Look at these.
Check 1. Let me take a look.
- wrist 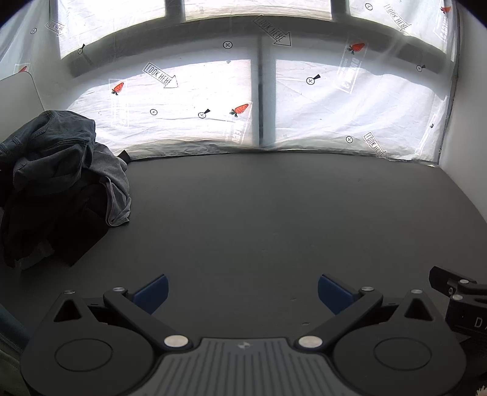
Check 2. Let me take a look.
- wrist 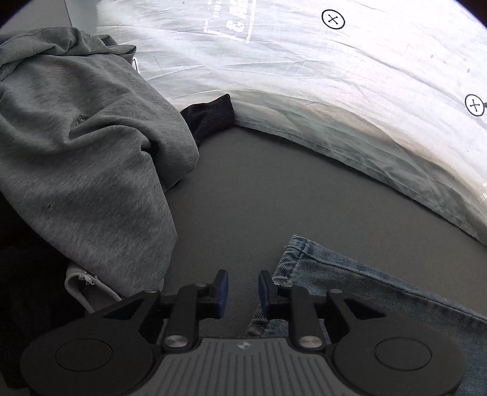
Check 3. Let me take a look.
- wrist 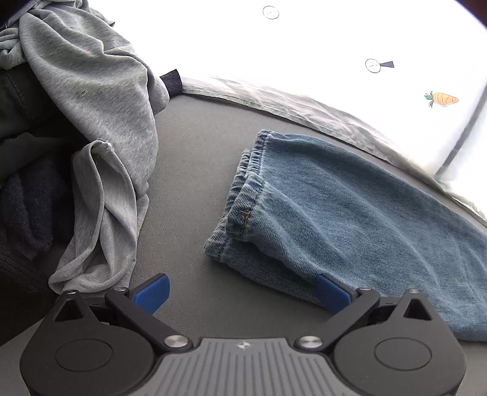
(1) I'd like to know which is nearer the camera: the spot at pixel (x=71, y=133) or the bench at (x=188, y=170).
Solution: The spot at pixel (x=71, y=133) is in front.
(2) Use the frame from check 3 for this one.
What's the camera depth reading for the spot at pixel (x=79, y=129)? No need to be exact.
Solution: 13 cm.
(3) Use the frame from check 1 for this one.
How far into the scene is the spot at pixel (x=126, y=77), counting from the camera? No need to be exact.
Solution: The spot at pixel (x=126, y=77) sits about 65 cm away.
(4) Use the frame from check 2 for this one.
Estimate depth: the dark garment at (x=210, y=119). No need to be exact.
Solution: Looks like 36 cm.
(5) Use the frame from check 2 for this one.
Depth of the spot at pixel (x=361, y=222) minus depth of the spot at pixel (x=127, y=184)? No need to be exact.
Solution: Estimated 9 cm.
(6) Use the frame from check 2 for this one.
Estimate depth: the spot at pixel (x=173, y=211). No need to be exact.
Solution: That's 26 cm.
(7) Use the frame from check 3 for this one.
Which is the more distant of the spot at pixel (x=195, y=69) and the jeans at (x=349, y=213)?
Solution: The spot at pixel (x=195, y=69) is the farther one.
